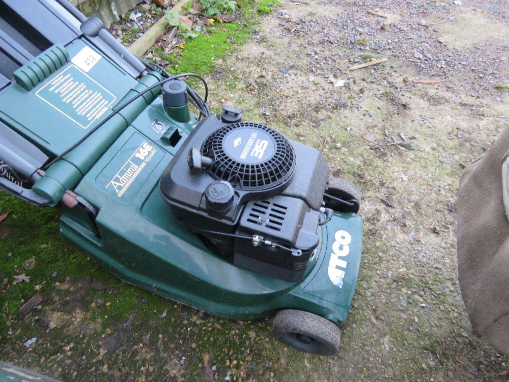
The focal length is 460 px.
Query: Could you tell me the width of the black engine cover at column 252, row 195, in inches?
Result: approximately 12.3 inches
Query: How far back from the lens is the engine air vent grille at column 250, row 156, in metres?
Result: approximately 0.853 metres
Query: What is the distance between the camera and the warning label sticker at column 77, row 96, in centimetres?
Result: approximately 98.9 centimetres
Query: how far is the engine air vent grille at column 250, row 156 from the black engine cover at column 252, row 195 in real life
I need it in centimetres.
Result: approximately 7.3 centimetres
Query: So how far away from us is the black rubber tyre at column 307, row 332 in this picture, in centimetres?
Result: approximately 96.2 centimetres
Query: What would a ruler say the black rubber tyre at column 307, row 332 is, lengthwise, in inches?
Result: approximately 5.9 inches
